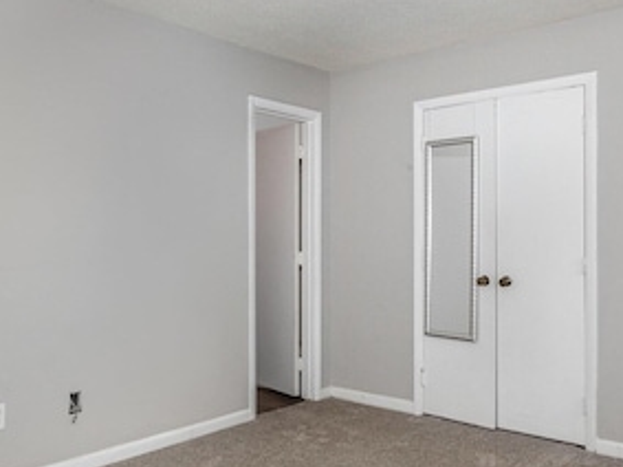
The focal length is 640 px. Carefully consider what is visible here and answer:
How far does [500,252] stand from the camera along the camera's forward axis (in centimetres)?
421

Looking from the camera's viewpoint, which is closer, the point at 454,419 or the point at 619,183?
the point at 619,183

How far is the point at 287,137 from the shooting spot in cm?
505

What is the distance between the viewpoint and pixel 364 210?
16.0 ft

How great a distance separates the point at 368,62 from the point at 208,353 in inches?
95.5

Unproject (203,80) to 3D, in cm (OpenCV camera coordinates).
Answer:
(-69, -97, 406)

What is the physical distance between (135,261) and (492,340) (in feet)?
7.66

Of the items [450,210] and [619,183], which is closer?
[619,183]

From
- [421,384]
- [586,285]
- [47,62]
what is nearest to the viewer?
[47,62]

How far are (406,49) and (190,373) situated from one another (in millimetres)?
2615

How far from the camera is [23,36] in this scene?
10.2 ft

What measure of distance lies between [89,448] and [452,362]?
2.41m

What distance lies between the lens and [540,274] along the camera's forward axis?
4046mm

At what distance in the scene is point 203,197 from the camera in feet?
13.3

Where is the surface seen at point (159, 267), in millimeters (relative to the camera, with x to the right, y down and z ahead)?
(-911, 204, 3780)

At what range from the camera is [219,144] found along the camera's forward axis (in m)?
4.15

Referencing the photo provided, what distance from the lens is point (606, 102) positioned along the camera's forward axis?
3795mm

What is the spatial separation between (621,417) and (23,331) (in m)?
3.29

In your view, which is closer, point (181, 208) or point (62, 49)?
point (62, 49)

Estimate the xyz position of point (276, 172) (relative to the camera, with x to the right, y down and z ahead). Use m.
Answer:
(-0.29, -0.48, 5.13)

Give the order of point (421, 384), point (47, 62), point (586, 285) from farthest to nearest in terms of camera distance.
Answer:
point (421, 384), point (586, 285), point (47, 62)

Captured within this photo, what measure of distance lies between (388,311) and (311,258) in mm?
719

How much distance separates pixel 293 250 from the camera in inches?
197
